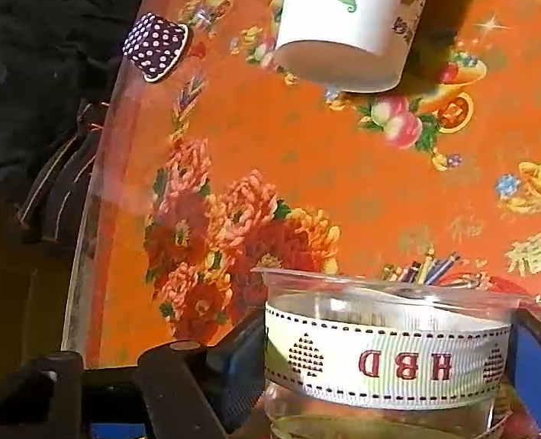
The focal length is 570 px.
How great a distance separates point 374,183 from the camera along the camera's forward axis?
0.228m

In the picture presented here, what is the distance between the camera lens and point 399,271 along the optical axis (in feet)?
0.670

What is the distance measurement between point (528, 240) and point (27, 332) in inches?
76.17

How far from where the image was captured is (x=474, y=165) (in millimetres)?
196

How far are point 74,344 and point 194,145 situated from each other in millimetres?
161

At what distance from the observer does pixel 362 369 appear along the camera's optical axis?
107 mm

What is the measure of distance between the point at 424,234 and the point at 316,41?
8.1cm

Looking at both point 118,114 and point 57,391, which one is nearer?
point 57,391

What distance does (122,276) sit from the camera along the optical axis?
35.0 centimetres

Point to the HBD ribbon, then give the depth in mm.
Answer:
(387, 364), 106 mm

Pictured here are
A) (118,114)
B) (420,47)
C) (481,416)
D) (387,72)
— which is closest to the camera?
(481,416)

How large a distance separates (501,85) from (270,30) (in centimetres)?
17.2

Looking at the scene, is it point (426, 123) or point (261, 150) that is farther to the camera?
point (261, 150)

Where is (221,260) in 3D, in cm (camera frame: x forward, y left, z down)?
(28.2, 2.5, 2.0)

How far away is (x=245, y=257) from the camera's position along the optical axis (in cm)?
27.0

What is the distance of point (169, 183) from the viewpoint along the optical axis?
1.135 feet

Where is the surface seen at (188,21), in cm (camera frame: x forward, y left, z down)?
(42.1, 6.8, -15.1)

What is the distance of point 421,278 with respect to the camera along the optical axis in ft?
0.643
